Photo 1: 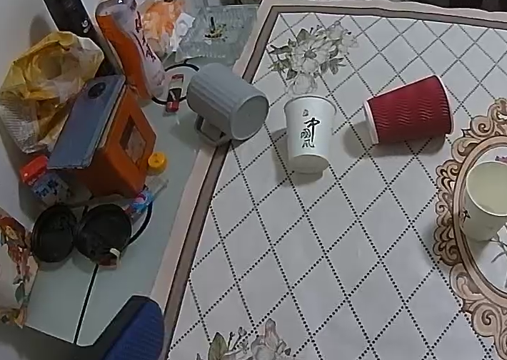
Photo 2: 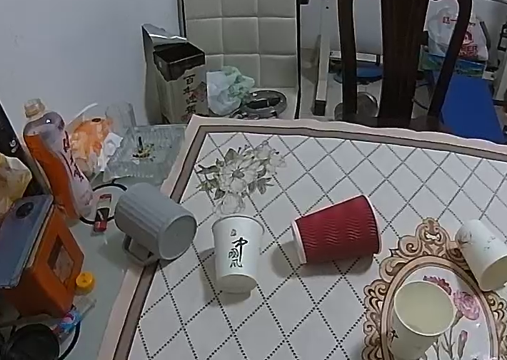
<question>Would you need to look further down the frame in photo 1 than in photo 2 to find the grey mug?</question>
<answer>no</answer>
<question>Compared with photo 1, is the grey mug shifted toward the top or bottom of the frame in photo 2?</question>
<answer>bottom</answer>
